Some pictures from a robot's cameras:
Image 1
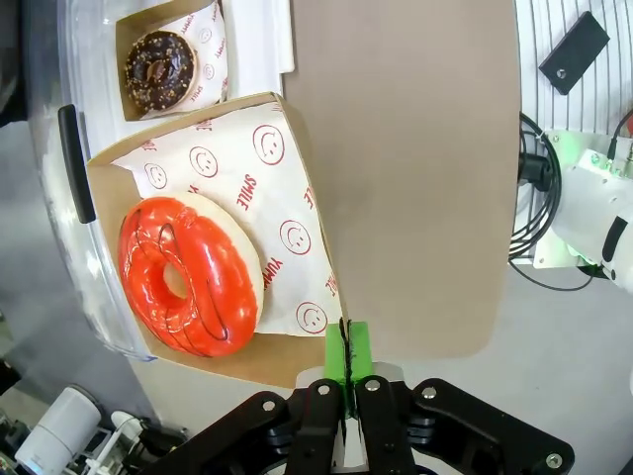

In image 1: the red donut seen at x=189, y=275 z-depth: 154mm
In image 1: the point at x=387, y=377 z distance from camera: 119mm
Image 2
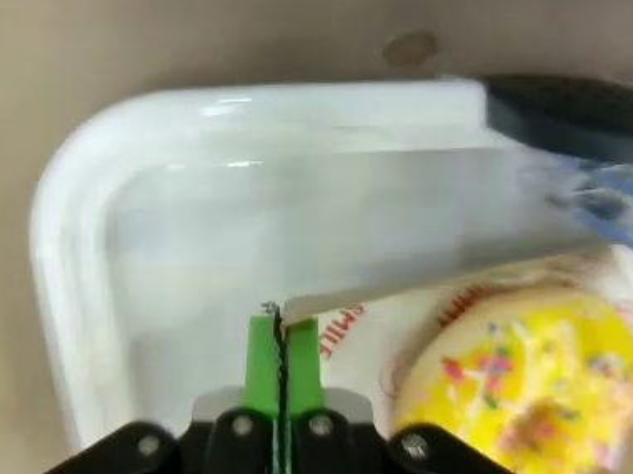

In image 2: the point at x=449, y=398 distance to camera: 168mm
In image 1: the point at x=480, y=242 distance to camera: 408mm
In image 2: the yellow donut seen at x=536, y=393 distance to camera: 176mm
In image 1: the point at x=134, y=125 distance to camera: 404mm
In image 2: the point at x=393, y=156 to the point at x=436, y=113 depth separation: 24mm
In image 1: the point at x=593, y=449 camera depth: 1647mm
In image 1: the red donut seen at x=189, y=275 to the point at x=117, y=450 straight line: 2939mm
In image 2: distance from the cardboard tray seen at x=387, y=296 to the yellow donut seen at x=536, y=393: 59mm
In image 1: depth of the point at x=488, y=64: 324mm
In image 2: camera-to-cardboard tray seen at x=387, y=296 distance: 170mm
